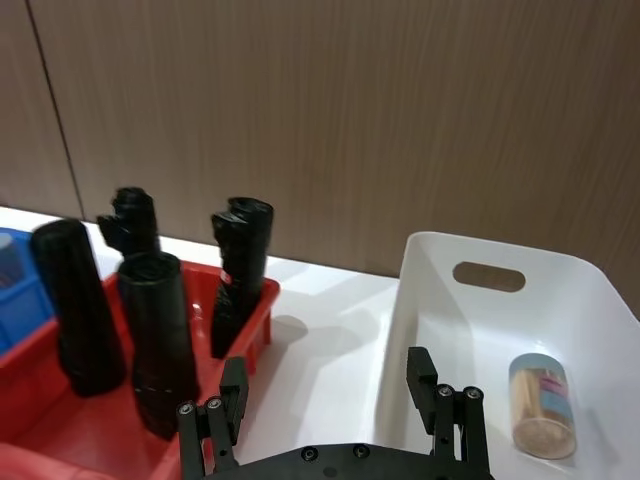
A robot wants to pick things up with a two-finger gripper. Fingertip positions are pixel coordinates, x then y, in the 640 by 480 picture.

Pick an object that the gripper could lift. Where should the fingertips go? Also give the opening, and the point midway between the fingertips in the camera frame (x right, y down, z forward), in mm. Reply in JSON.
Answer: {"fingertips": [[498, 410], [577, 436]], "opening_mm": 63, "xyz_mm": [190, 159, 340]}

